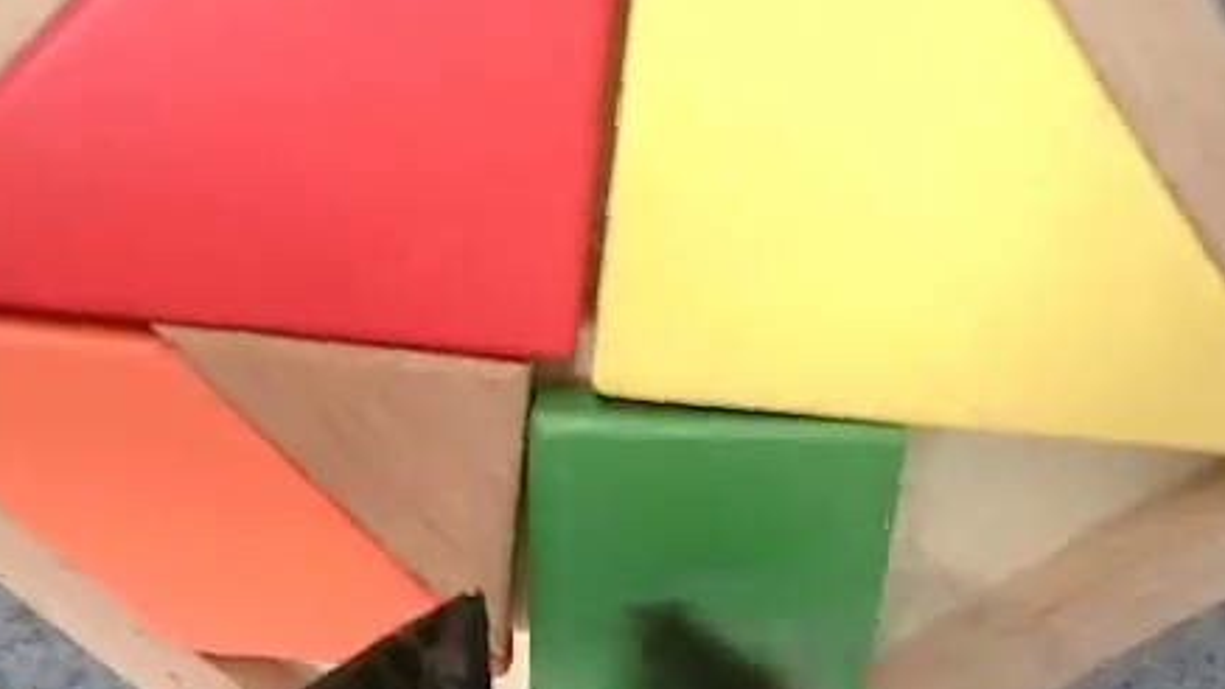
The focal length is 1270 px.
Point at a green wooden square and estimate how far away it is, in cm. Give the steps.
Pixel: (716, 539)
Opposite edges: (524, 542), (884, 572)
Apparent span = sqrt((884 - 524)**2 + (572 - 542)**2) = 361 px
True span ~ 3.6 cm
Distance from the camera = focal length * true span / apparent span = 1270 * 3.6 / 361 = 12.7 cm
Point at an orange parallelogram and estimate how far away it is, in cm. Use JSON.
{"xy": [130, 443], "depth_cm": 12.3}
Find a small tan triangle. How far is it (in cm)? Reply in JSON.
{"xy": [377, 443], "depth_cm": 12.2}
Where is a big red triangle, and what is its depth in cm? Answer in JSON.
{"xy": [326, 74], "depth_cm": 10.5}
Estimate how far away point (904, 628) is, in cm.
14.0
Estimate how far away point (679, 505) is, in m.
0.122
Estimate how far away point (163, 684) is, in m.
0.140
